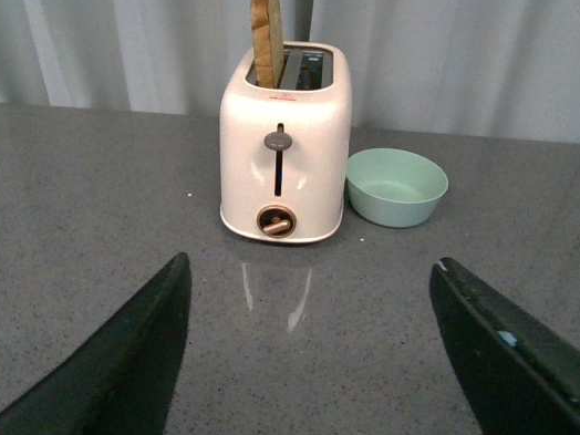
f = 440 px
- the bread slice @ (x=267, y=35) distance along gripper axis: 346 mm
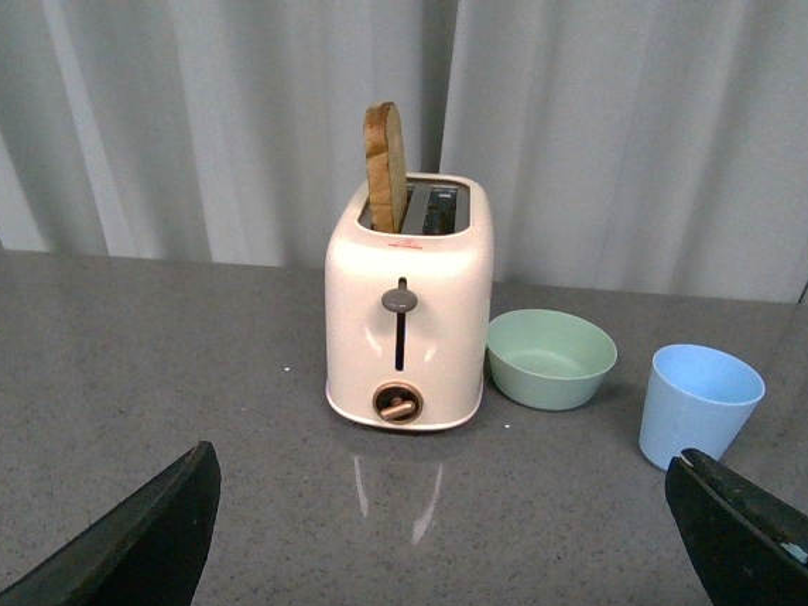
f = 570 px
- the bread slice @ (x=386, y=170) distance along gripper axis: 345 mm
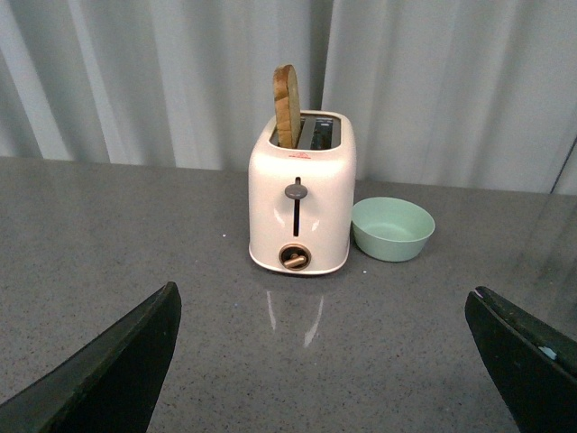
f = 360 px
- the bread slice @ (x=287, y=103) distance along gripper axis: 347 mm
